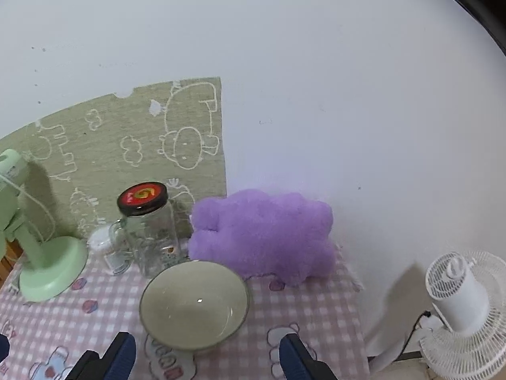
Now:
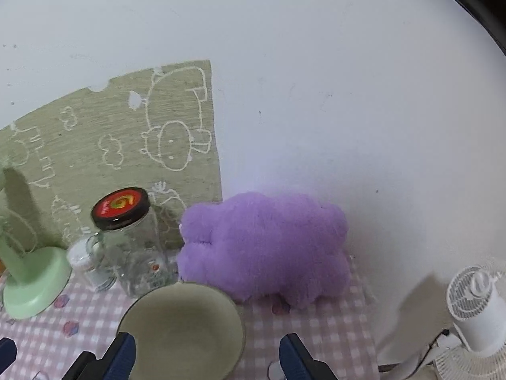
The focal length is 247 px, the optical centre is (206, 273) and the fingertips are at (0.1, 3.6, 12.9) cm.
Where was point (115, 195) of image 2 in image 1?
[137, 187]
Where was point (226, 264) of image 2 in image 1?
[230, 249]
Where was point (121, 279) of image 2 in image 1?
[137, 262]
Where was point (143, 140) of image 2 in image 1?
[160, 142]
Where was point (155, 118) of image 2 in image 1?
[172, 124]
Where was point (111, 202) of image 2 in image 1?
[135, 193]
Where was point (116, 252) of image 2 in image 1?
[132, 238]
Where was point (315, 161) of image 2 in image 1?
[306, 164]
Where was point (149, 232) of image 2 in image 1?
[165, 220]
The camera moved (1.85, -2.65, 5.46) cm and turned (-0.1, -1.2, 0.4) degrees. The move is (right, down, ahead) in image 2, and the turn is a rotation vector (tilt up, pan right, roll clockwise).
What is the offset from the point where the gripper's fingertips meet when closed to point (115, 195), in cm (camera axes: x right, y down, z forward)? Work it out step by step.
Match in image 1: (137, 187)
Lens distortion: too large to triangulate
Estimated depth ≈ 27.4 cm
Right of the camera ≈ -11.1 cm
Down from the camera ≈ -9.4 cm
Offset = (right, down, depth) - fingertips = (-11.1, -9.4, 27.4) - (0.1, 3.6, 12.9) = (-11.2, -13.0, 14.5) cm
Between the fingers? no
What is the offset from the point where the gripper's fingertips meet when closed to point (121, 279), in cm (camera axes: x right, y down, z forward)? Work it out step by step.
Match in image 1: (137, 262)
Lens distortion: too large to triangulate
Estimated depth ≈ 31.1 cm
Right of the camera ≈ -11.3 cm
Down from the camera ≈ 0.8 cm
Offset = (right, down, depth) - fingertips = (-11.3, 0.8, 31.1) - (0.1, 3.6, 12.9) = (-11.4, -2.8, 18.2) cm
Between the fingers? no
